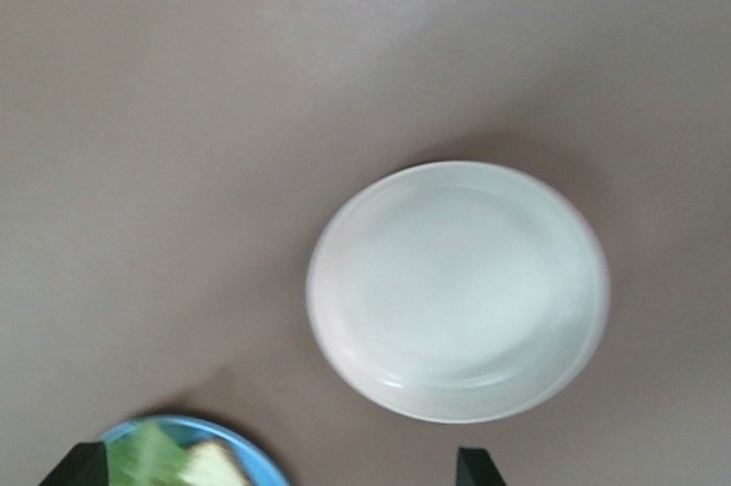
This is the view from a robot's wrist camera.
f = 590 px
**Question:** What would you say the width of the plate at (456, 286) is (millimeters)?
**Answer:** 203mm

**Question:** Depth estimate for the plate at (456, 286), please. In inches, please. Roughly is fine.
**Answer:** 17in

